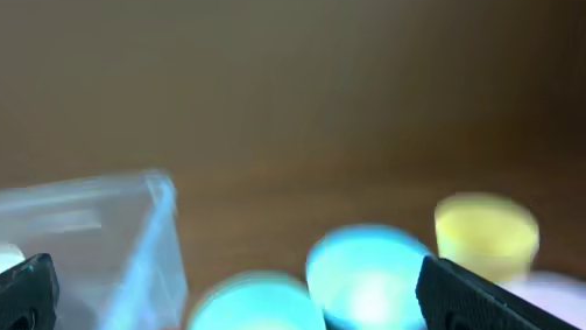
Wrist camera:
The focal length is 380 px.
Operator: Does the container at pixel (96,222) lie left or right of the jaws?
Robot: Left for the container at pixel (96,222).
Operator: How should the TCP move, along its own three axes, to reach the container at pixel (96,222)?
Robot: Using the gripper's own axes, the move from the fingertips to the container at pixel (96,222) is 16.9cm to the left, 18.9cm down and 26.6cm forward.
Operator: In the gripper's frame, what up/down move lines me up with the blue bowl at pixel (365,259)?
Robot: The gripper's vertical error to the blue bowl at pixel (365,259), expressed in its own frame, is 21.9cm down.
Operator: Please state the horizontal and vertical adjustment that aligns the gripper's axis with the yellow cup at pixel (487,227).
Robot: It's 23.0cm to the right and 16.0cm down in the gripper's frame.
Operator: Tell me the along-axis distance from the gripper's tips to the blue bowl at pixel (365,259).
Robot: Something like 24.3cm.
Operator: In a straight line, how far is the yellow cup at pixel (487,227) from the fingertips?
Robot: Roughly 35.6cm.
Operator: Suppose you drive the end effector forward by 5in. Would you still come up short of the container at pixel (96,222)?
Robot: Yes.
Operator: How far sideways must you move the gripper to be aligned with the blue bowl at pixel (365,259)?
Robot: Looks like 12.5cm to the right.
